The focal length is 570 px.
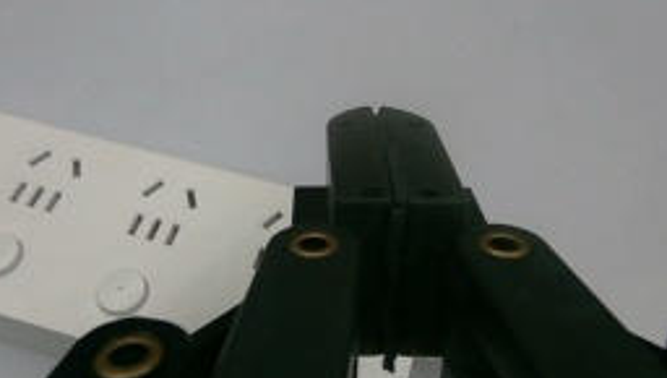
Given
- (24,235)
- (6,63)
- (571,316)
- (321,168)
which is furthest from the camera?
(6,63)

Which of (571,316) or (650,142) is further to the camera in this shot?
(650,142)

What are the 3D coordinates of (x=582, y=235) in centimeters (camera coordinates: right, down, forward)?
(9.8, 1.8, 22.3)

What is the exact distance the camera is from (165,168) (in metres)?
0.195

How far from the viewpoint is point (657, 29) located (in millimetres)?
290

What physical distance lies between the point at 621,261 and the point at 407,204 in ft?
0.569

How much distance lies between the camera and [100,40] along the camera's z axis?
0.890 ft

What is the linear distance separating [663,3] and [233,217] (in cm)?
26.4

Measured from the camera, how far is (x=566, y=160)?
0.243 meters

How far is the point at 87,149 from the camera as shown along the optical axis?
19.8 cm

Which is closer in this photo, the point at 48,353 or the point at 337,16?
the point at 48,353

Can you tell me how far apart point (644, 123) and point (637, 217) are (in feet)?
0.173

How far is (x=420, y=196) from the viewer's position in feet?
0.263

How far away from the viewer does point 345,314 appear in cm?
6.2

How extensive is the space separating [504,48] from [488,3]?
3.3 centimetres

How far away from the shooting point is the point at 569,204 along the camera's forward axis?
0.231 m

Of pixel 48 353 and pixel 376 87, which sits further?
pixel 376 87

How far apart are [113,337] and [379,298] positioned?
0.121 feet

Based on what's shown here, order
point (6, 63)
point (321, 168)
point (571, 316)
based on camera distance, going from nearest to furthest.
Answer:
point (571, 316), point (321, 168), point (6, 63)

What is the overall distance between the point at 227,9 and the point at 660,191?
21.8cm

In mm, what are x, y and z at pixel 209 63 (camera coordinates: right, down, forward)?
(-58, -59, 266)

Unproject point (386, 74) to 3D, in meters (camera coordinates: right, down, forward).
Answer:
(0.025, -0.054, 0.266)

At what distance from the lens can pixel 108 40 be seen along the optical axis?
0.891ft
